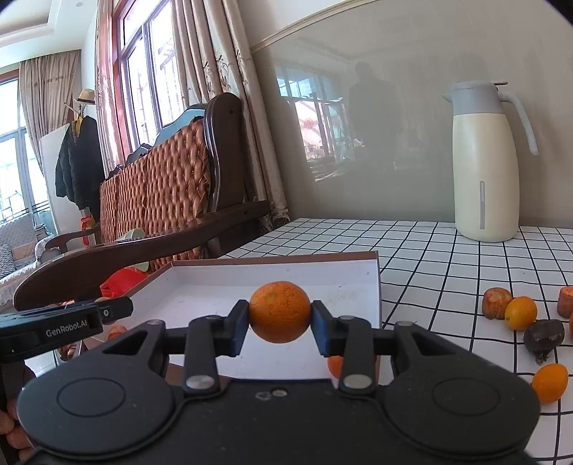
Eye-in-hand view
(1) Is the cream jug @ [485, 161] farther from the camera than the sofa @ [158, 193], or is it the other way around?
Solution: the sofa
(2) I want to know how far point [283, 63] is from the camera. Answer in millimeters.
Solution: approximately 631mm
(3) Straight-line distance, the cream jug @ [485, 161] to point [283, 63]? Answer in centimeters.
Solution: approximately 58.6cm
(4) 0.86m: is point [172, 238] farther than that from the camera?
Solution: no
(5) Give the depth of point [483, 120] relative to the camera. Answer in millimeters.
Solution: approximately 296mm
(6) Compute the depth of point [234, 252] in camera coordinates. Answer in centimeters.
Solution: approximately 56.4cm
